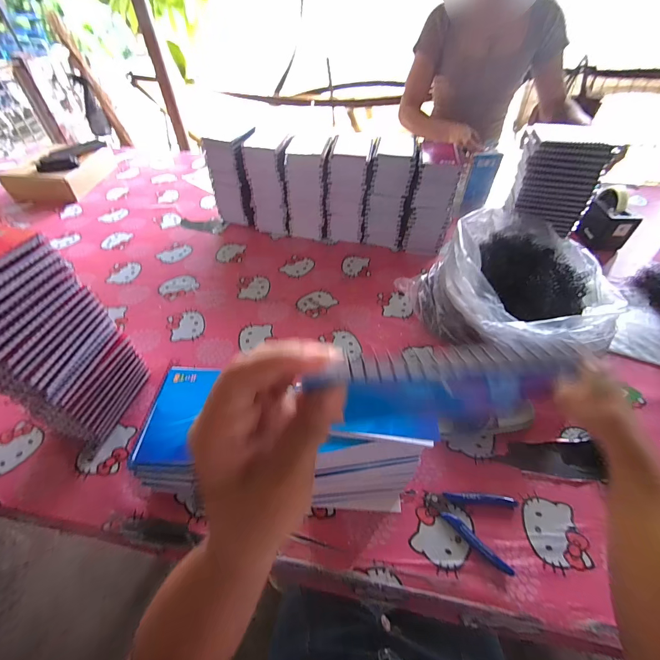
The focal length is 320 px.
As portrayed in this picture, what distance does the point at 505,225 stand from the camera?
0.685m

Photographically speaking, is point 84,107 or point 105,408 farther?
point 84,107

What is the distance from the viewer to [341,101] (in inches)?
62.64

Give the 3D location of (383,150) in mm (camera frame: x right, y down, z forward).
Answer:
(271, -908, 1643)

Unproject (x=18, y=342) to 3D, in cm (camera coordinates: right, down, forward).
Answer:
(-34.5, 1.4, 35.9)

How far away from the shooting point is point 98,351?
1.525 ft

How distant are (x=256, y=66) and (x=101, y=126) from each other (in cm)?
86.3

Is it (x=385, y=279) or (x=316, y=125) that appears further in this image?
(x=316, y=125)

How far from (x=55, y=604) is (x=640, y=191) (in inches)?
96.79

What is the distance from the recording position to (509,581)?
0.384m

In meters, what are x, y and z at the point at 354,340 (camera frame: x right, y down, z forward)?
(0.049, 0.021, 0.638)

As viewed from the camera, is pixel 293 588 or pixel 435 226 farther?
pixel 435 226

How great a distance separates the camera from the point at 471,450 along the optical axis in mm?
490

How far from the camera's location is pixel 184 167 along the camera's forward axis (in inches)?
47.34

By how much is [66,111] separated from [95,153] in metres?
0.707

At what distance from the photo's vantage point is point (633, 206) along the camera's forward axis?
3.418ft

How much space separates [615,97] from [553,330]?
1.723 metres

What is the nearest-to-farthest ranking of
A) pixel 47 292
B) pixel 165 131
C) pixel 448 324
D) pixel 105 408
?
pixel 47 292 < pixel 105 408 < pixel 448 324 < pixel 165 131

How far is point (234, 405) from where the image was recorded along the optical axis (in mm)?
149

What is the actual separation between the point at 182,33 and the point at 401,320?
219.6cm

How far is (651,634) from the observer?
288mm

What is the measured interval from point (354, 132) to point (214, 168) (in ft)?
3.654

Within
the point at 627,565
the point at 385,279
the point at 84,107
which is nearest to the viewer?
the point at 627,565
